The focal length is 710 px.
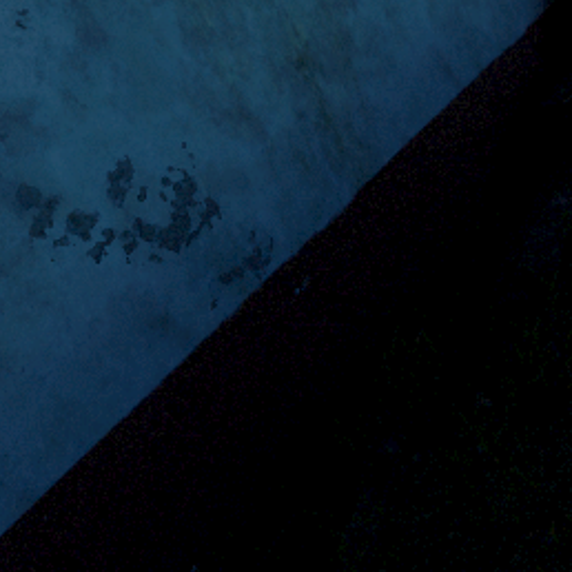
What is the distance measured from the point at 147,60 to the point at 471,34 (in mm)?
2558

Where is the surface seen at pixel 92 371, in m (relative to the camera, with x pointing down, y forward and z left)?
(0.26, 2.37, 0.63)

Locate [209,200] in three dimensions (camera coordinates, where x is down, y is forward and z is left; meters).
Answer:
(-0.34, 2.74, 0.29)

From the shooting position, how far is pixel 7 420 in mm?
2168

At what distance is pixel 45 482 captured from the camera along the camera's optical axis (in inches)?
88.6

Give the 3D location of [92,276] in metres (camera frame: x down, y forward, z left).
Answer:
(-0.05, 2.37, 0.64)

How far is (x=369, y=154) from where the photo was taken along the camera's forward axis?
3485 millimetres

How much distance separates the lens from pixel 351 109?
11.1 feet

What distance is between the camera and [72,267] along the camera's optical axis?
7.61 ft

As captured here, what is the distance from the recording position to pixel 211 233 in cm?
274

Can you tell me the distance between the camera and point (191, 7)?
8.84 ft

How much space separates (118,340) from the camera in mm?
2439

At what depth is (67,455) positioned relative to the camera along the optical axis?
2.30 meters
